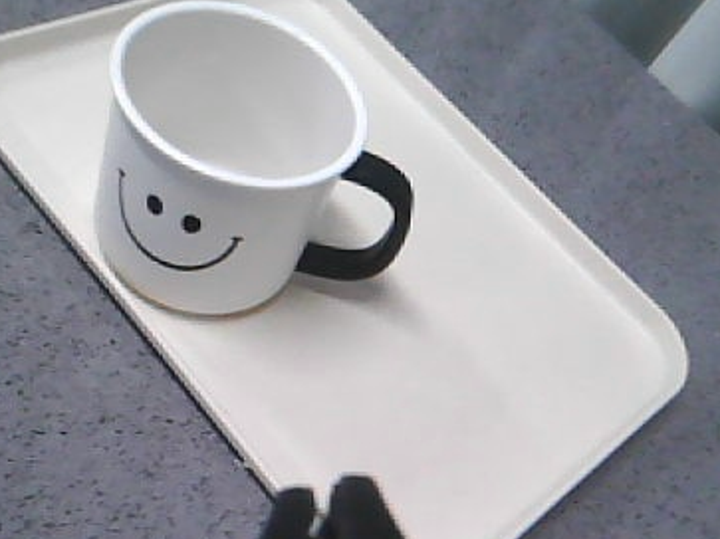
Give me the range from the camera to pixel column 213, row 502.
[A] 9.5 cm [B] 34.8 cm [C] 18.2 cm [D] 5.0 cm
B
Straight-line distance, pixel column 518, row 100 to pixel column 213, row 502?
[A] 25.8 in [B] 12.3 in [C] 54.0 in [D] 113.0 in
B
